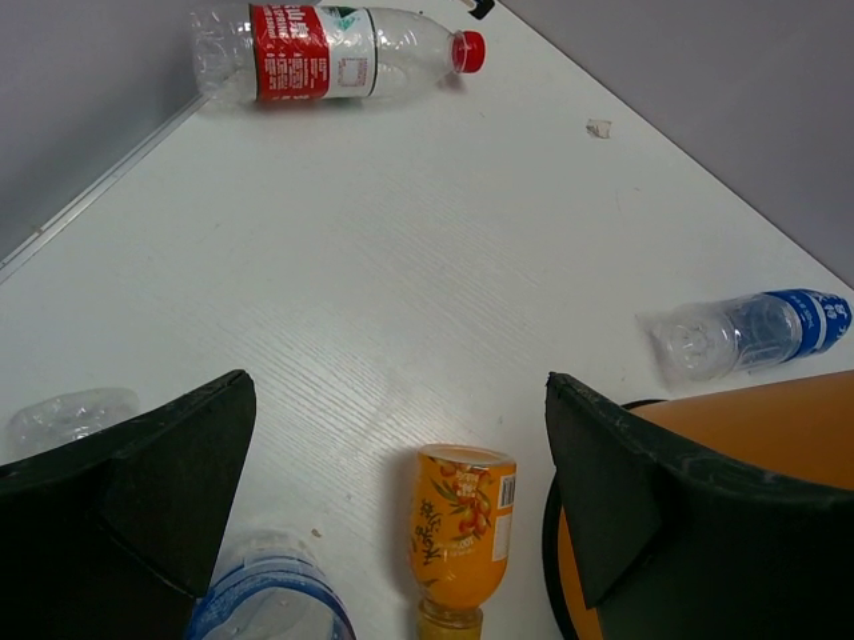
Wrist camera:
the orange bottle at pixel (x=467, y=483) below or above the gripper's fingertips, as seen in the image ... below
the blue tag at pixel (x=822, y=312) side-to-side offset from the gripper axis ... 34.4 cm right
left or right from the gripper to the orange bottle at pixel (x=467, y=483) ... right
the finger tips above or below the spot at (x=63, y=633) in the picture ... above
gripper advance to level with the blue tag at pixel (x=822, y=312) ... 20.4 cm
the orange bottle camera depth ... 29.7 cm
